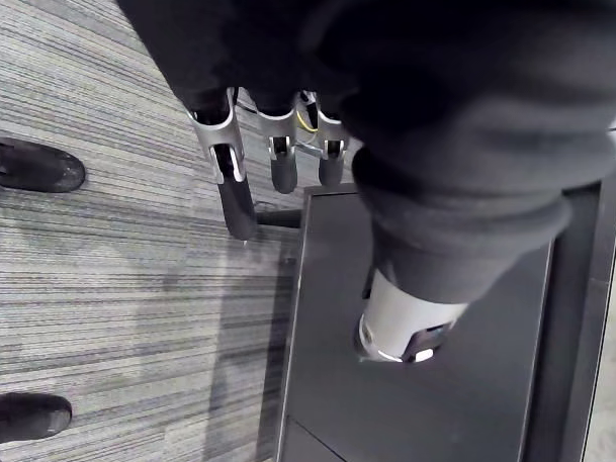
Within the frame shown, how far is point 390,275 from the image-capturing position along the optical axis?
3.03 inches

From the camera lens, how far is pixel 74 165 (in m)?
0.47

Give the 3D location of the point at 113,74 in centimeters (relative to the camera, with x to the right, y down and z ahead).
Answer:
(-31.1, -25.1, 51.2)

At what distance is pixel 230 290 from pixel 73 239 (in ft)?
0.94

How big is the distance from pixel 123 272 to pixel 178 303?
11.2 cm

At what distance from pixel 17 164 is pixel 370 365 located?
1.691 feet

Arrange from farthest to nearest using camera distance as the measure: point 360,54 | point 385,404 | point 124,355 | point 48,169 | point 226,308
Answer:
point 226,308 → point 124,355 → point 48,169 → point 385,404 → point 360,54

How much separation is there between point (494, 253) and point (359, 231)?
1.132ft

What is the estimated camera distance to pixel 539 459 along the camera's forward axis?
9.39 inches

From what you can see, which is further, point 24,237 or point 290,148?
point 24,237

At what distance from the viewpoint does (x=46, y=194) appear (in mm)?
462

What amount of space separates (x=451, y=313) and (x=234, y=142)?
8.7 centimetres

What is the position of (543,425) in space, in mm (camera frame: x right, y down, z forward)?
(198, 163, 240)

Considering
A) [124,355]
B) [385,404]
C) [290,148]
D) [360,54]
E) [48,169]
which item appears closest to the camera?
[360,54]

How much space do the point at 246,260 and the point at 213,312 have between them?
0.13 m

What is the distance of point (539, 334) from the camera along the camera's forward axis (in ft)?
0.82

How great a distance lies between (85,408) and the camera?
1.632ft

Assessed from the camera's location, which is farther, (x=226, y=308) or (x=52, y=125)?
(x=226, y=308)

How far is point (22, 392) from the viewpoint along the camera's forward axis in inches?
17.62

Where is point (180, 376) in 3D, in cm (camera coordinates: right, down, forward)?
(-24.8, 28.4, 59.7)

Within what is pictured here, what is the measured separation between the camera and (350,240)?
415 millimetres

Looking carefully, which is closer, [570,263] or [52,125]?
[570,263]

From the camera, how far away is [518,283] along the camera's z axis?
26.6cm
